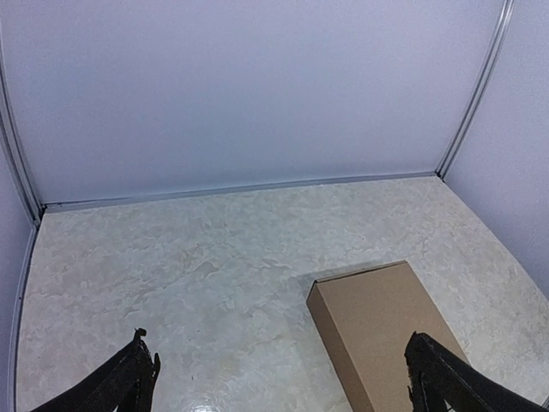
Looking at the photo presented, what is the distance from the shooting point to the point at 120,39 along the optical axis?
40.8cm

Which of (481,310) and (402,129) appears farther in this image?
(402,129)

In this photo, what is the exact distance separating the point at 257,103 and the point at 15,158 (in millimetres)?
510

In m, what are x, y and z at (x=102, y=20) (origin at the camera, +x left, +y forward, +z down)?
(0.283, 0.374, -0.305)

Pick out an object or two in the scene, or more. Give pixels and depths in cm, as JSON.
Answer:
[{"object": "paper box", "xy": [386, 326], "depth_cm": 39.1}]

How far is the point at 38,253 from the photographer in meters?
0.437

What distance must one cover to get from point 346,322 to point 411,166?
2.166 feet

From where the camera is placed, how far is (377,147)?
0.779 metres

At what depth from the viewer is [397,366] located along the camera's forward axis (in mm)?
343

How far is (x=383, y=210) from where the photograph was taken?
702mm

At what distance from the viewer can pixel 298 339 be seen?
0.424m

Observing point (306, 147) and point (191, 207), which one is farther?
point (306, 147)

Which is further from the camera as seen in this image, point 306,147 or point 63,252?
point 306,147

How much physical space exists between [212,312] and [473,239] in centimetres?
66.7

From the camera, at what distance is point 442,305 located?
1.651ft

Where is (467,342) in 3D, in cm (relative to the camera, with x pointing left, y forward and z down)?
(-35.3, 44.2, 24.9)

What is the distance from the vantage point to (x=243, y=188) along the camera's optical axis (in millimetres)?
697

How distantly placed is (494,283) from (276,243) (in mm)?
523
